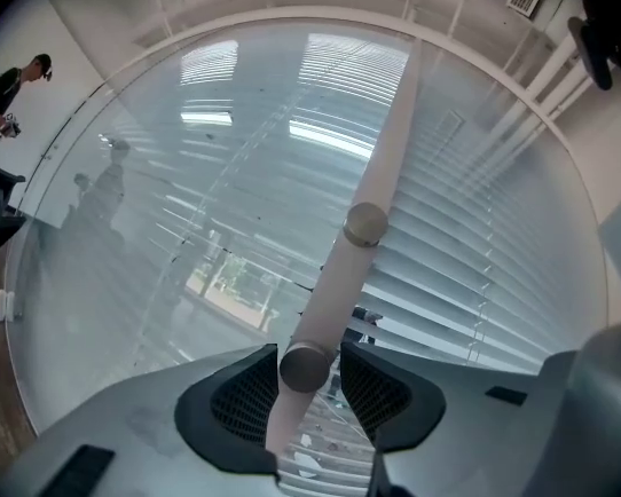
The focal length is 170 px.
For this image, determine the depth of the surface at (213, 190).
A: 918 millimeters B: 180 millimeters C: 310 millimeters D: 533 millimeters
B
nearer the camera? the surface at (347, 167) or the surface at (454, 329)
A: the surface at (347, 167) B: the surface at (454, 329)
B
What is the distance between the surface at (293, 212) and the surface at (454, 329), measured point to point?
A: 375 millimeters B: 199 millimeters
B
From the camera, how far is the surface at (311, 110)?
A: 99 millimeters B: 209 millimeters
B
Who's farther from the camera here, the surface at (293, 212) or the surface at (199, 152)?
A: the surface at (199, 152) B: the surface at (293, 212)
A
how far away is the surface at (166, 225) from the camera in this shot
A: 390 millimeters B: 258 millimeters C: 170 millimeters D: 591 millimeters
C
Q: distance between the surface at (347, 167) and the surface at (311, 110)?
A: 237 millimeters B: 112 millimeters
B
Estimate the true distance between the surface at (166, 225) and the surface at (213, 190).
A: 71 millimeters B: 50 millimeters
A
